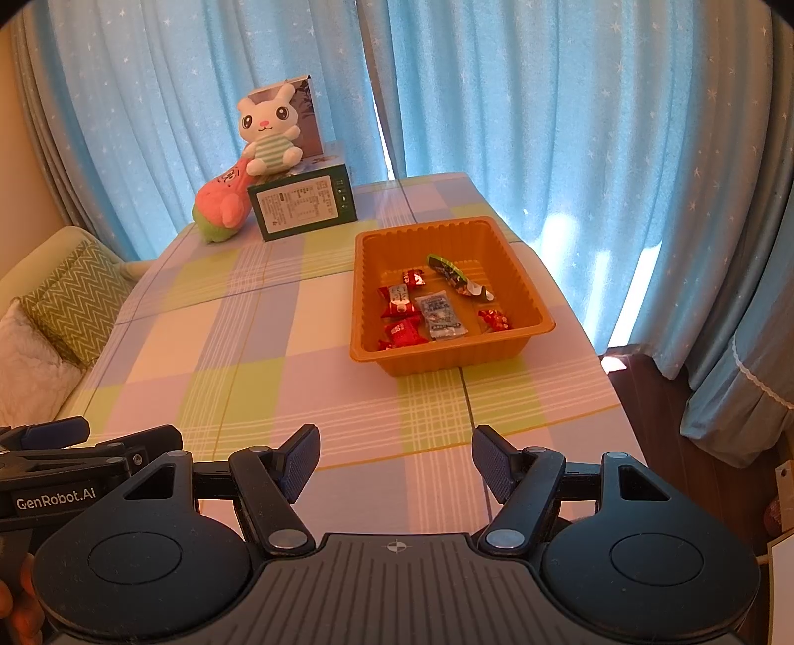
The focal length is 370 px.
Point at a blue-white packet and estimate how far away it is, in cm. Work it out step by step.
Pixel: (439, 315)
Endpoints: (425, 323), (454, 311)
Apparent size = √((454 − 425)² + (323 − 311)²) = 31 px
Real size ≈ 4.0 cm
Depth = focal length × real size / apparent size = 370 × 4.0 / 31 = 47.7 cm
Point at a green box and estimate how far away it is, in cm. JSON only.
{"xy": [303, 206], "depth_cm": 70.2}
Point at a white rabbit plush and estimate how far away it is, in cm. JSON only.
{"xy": [271, 132], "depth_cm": 62.0}
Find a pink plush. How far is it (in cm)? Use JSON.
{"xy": [221, 204], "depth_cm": 72.0}
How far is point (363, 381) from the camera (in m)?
0.439
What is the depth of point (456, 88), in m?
0.769
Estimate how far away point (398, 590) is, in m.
0.046
